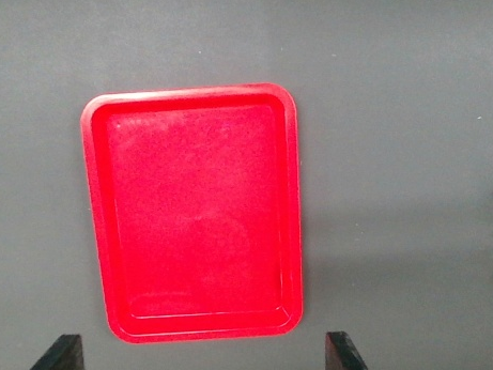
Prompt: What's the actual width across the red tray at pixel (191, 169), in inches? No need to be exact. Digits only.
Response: 10

